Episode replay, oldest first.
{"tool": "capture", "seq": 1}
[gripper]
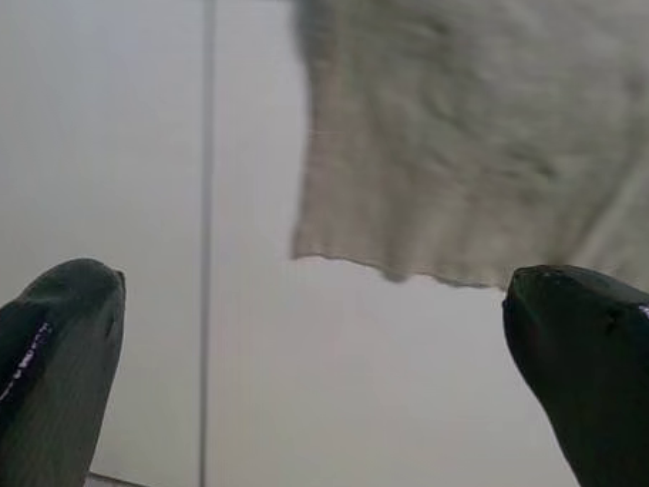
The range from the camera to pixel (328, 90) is 0.380 metres.
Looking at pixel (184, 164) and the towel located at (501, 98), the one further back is pixel (184, 164).
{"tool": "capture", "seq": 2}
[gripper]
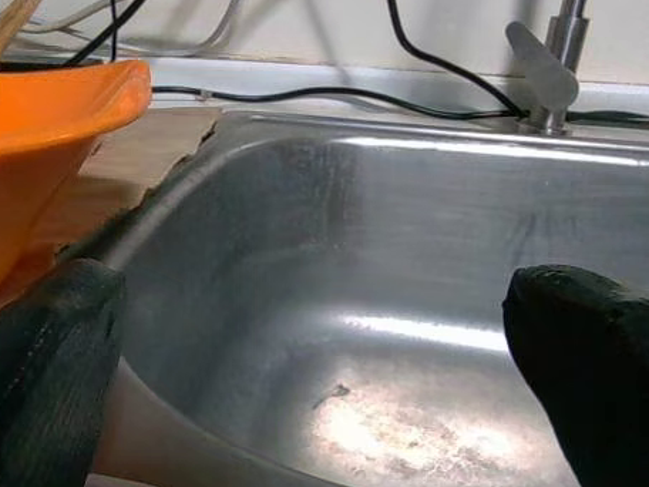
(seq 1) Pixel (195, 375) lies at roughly 0.608 metres from the camera.
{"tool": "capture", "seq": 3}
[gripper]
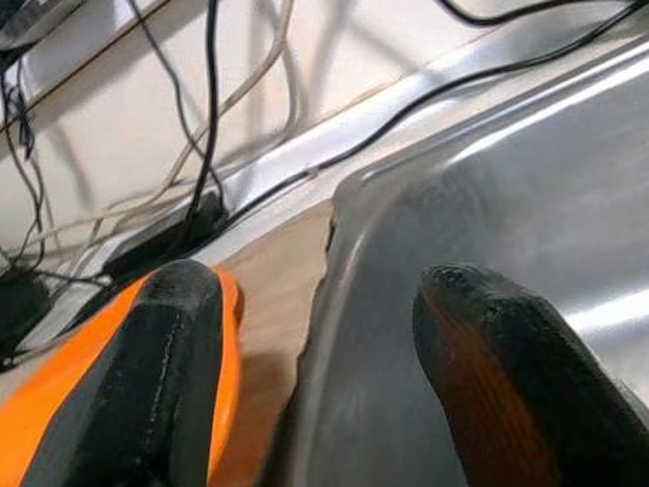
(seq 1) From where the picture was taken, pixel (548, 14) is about 0.326 metres away.
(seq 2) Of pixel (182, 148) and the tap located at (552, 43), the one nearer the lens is pixel (182, 148).
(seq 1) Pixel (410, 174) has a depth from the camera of 0.408 metres.
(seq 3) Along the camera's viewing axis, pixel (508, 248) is 0.422 metres out.
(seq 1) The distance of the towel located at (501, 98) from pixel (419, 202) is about 0.098 metres.
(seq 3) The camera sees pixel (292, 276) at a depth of 0.351 metres.
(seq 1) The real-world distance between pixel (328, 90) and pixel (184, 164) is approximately 0.138 metres.
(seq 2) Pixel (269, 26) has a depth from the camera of 0.533 metres.
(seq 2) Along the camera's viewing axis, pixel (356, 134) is 0.452 metres out.
